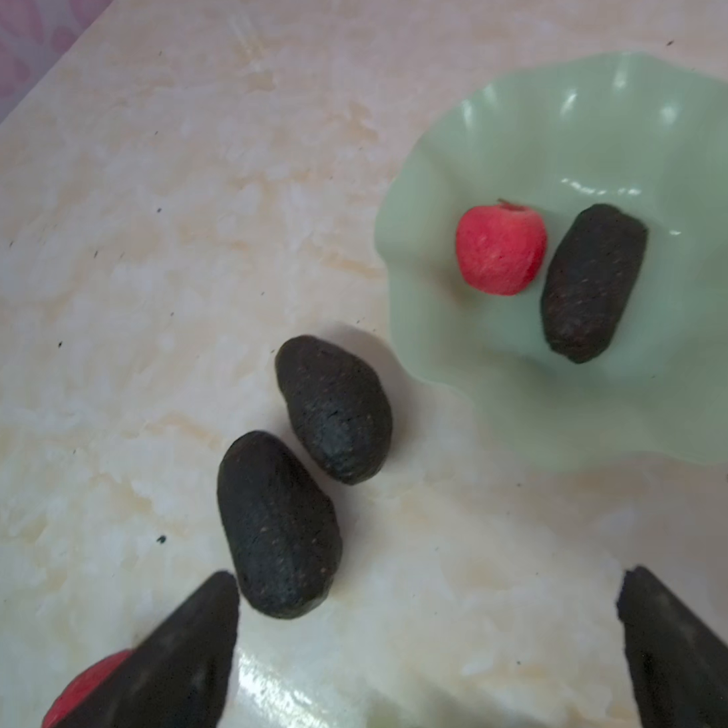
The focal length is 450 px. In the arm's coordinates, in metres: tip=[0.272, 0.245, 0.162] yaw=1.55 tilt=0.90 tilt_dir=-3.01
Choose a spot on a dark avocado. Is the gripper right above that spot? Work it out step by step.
Dark avocado: at (276, 509)
Going straight down, the gripper lands at: (478, 568)
Error right in the image ≈ -0.094 m
Error up in the image ≈ 0.026 m
Image right, in the arm's axes = (cos(yaw), sin(yaw)) = (cos(1.55), sin(1.55)) = (0.021, 1.000)
Image up, in the arm's axes = (-sin(yaw), cos(yaw)) = (-1.000, 0.021)
Move = error right × image right + error up × image up = -0.094 × (0.021, 1.000) + 0.026 × (-1.000, 0.021) = (-0.028, -0.093) m
New position = tip + move = (0.272, 0.245) + (-0.028, -0.093) = (0.244, 0.152) m
Length of the move = √((-0.028)² + (-0.093)²) = 0.097 m
Lined up (within 0.02 m)? 0.097 ≥ 0.02, so no
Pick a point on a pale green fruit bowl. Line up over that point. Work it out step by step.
Pale green fruit bowl: at (617, 129)
Going straight down, the gripper lands at: (478, 568)
Error right in the image ≈ 0.100 m
Error up in the image ≈ 0.227 m
Image right, in the arm's axes = (cos(yaw), sin(yaw)) = (cos(1.55), sin(1.55)) = (0.021, 1.000)
Image up, in the arm's axes = (-sin(yaw), cos(yaw)) = (-1.000, 0.021)
Move = error right × image right + error up × image up = 0.100 × (0.021, 1.000) + 0.227 × (-1.000, 0.021) = (-0.225, 0.105) m
New position = tip + move = (0.272, 0.245) + (-0.225, 0.105) = (0.047, 0.350) m
Length of the move = √((-0.225)² + 0.105²) = 0.248 m
Lined up already (within 0.02 m)? 0.248 ≥ 0.02, so no
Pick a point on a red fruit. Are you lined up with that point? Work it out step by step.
Red fruit: at (502, 240)
Going straight down, the gripper lands at: (478, 568)
Error right in the image ≈ 0.026 m
Error up in the image ≈ 0.154 m
Image right, in the arm's axes = (cos(yaw), sin(yaw)) = (cos(1.55), sin(1.55)) = (0.021, 1.000)
Image up, in the arm's axes = (-sin(yaw), cos(yaw)) = (-1.000, 0.021)
Move = error right × image right + error up × image up = 0.026 × (0.021, 1.000) + 0.154 × (-1.000, 0.021) = (-0.153, 0.029) m
New position = tip + move = (0.272, 0.245) + (-0.153, 0.029) = (0.119, 0.274) m
Length of the move = √((-0.153)² + 0.029²) = 0.156 m
Lined up (within 0.02 m)? 0.156 ≥ 0.02, so no
